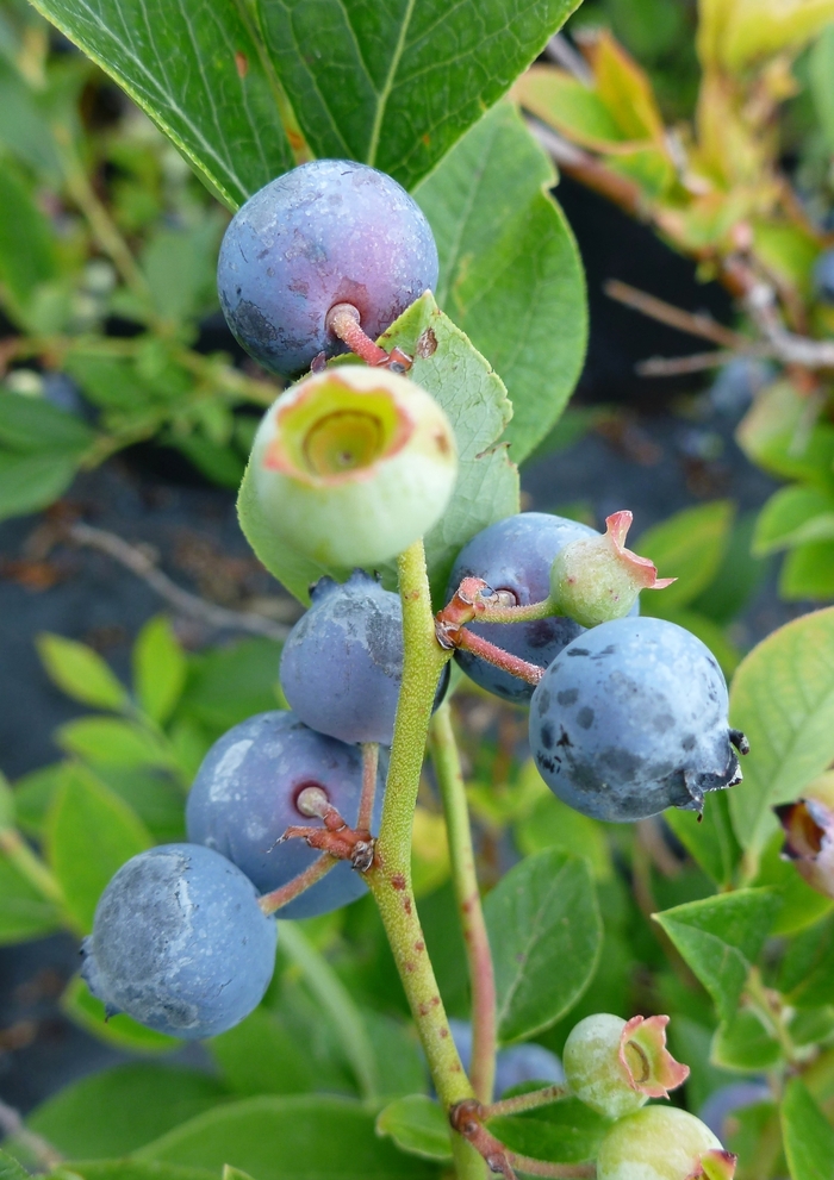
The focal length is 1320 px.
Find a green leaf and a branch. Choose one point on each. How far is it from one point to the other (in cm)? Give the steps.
Green leaf: pixel (511, 267), depth ≈ 11.9 cm
Branch: pixel (169, 587), depth ≈ 22.8 cm
Gap across the image ≈ 5.9 cm
Depth gap = 22.8 − 11.9 = 10.9 cm
Distance = √(gap across the image² + depth gap²) = √(5.9² + 10.9²) = 12.4 cm
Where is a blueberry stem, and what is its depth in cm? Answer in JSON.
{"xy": [468, 903], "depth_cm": 11.5}
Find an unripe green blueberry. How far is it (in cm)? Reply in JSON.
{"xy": [353, 464], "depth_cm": 7.6}
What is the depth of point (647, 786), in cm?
8.7
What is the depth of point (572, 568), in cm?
9.0
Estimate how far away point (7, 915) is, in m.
0.185
